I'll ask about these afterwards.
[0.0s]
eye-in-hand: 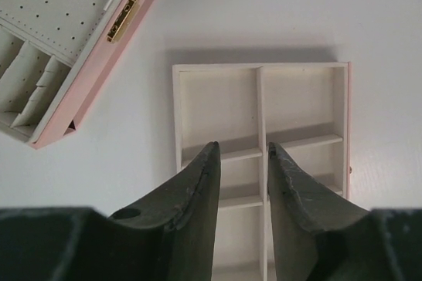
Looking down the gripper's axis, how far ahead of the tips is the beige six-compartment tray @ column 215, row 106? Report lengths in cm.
13.3 cm.

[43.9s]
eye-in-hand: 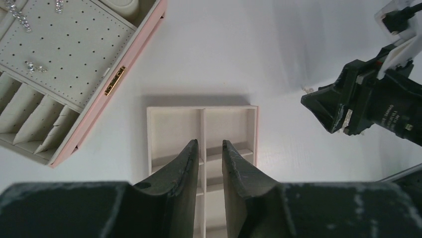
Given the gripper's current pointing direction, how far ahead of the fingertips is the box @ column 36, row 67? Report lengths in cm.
9.6 cm.

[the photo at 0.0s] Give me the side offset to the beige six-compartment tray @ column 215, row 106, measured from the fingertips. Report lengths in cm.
Left by 3.0 cm.

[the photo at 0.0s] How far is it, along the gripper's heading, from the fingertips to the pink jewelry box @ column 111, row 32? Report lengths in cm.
11.8 cm.

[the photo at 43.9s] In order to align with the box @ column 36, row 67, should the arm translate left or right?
Left.

